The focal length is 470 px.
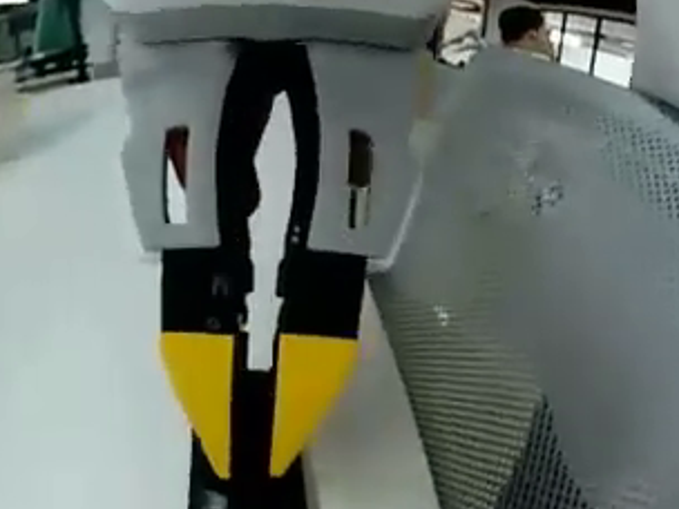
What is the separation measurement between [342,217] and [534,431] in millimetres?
113

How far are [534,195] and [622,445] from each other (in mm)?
119

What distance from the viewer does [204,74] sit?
0.128 m

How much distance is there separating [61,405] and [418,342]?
6.98 inches

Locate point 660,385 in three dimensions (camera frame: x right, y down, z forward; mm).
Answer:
(113, 34, 133)

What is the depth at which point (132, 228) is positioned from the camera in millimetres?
328

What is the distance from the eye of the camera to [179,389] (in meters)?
0.135

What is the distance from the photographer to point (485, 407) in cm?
19.1

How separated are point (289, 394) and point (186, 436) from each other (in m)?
0.061

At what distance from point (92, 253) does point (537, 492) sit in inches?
11.68

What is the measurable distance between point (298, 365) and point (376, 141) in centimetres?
7.0

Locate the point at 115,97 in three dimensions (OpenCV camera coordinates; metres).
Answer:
(-0.453, -0.373, 0.909)

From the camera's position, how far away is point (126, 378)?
19.3 cm

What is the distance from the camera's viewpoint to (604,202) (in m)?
0.179

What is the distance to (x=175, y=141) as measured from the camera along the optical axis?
5.24 inches

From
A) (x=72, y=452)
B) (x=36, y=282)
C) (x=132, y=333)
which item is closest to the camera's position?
(x=72, y=452)

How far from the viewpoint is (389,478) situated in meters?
0.163

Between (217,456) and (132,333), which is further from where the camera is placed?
(132,333)

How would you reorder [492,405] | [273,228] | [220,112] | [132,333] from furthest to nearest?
1. [273,228]
2. [132,333]
3. [492,405]
4. [220,112]

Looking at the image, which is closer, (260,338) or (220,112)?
(220,112)

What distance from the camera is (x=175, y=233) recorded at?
0.133 metres

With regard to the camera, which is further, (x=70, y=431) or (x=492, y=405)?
(x=492, y=405)

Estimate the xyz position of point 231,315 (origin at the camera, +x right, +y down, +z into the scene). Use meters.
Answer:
(-0.032, 0.018, 0.135)
